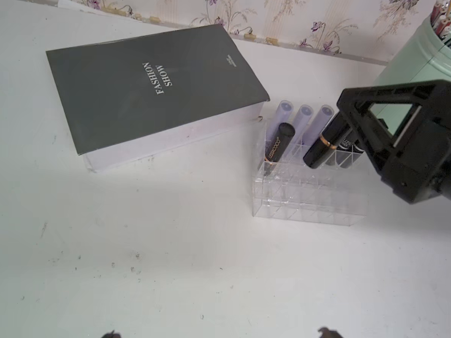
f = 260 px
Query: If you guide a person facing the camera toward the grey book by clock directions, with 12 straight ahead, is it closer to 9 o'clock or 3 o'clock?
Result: 3 o'clock.
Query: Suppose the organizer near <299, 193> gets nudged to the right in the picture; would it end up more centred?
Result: No.
